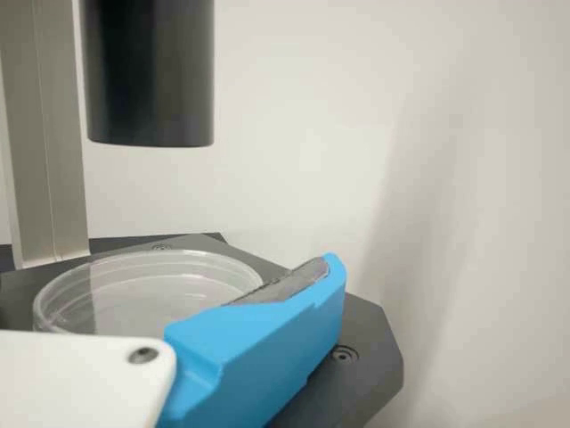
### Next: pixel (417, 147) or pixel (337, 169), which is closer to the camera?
pixel (417, 147)

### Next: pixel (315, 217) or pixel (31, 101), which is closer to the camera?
pixel (31, 101)

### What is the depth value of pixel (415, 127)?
around 11.4 inches

